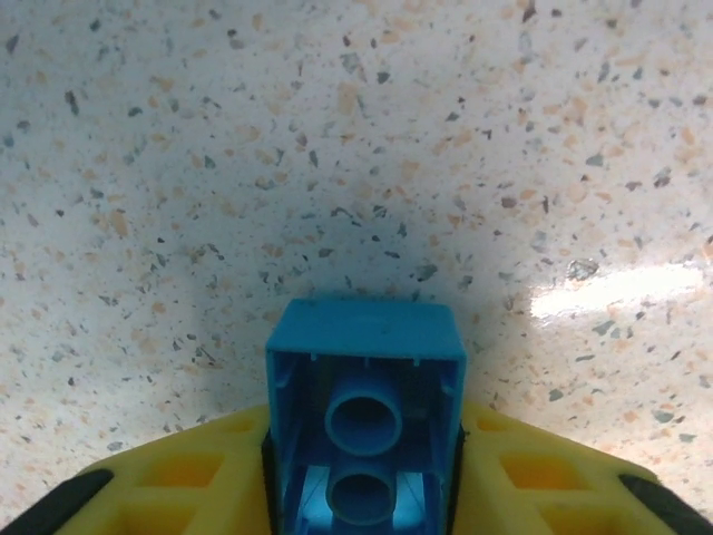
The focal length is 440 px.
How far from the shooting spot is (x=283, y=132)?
0.08m

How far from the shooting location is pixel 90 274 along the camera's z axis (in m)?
0.10

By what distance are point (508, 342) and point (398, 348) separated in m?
0.03

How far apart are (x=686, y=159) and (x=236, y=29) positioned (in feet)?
0.27

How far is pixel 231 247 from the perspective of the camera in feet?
0.29

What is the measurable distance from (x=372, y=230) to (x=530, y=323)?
38 mm

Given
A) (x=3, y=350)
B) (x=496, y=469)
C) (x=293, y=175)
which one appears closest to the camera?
(x=496, y=469)

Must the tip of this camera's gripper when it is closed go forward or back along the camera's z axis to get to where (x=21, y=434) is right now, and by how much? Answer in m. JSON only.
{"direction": "forward", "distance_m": 0.019}

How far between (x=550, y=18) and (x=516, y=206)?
32 millimetres

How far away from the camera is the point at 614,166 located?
0.254ft

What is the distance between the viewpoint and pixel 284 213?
86mm

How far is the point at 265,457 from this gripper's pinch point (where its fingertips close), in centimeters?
2.6

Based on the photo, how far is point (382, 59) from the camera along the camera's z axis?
0.08m

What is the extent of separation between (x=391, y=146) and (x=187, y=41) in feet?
0.14

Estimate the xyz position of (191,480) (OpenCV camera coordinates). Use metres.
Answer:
(-0.027, 0.035, 0.070)

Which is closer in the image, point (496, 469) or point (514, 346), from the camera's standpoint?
point (496, 469)

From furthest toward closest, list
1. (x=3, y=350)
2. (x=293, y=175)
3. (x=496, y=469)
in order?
(x=3, y=350), (x=293, y=175), (x=496, y=469)

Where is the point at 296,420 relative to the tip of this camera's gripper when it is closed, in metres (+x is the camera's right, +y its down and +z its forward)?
(-0.013, -0.004, -0.007)

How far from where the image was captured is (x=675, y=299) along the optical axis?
0.275ft

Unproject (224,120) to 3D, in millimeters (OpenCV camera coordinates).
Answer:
(-25, -28, 82)

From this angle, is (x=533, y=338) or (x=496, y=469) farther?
(x=533, y=338)

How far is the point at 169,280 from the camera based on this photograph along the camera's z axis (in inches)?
3.68

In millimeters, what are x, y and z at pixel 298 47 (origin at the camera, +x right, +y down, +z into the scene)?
(-10, -39, 77)

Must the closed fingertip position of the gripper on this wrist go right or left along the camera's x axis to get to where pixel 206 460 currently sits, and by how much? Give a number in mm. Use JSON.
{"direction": "left", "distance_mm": 25}

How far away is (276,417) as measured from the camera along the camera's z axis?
74mm

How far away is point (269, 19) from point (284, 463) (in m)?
0.08

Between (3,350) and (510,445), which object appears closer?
(510,445)
